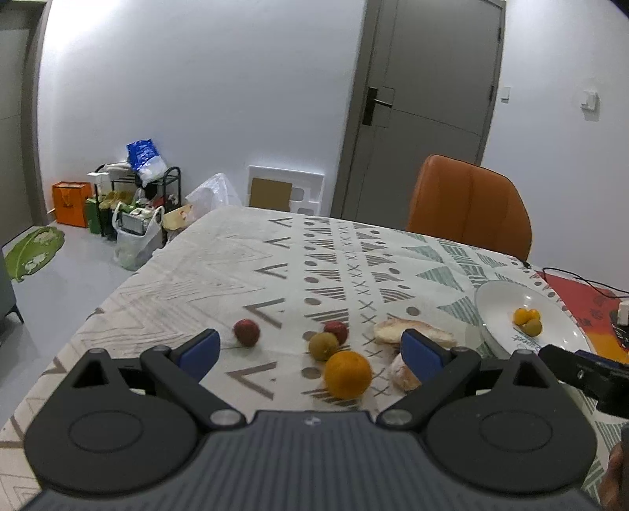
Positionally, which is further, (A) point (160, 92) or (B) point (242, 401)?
(A) point (160, 92)

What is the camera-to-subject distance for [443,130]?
151.6 centimetres

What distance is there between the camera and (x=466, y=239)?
83.6 cm

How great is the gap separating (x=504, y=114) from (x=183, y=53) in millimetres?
1976

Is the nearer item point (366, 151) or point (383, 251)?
point (383, 251)

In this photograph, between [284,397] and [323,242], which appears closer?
[284,397]

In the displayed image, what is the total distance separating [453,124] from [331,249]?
5.098ft

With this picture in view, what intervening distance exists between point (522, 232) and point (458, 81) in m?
1.174

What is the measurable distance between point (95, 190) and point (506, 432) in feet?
7.309

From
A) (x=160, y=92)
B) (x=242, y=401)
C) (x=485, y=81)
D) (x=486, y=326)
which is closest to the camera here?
(x=242, y=401)

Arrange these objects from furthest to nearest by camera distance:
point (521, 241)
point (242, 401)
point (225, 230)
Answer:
point (521, 241)
point (225, 230)
point (242, 401)

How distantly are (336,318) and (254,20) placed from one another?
70.24 inches

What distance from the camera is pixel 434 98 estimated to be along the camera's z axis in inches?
56.09

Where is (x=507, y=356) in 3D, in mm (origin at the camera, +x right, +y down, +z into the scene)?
(204, 97, 244)

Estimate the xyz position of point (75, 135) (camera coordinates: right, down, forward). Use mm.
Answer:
(-1855, -998, 1557)

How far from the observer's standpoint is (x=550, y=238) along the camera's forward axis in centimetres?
95.7

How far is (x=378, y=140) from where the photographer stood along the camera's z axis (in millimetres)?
1583

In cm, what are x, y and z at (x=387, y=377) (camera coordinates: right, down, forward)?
(7.1, 10.9, 25.5)

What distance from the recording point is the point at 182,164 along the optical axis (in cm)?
169.8

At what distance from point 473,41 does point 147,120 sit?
2156mm

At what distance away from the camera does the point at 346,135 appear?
1582 mm

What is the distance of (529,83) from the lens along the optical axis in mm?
1000

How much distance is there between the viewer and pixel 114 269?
1.465 metres
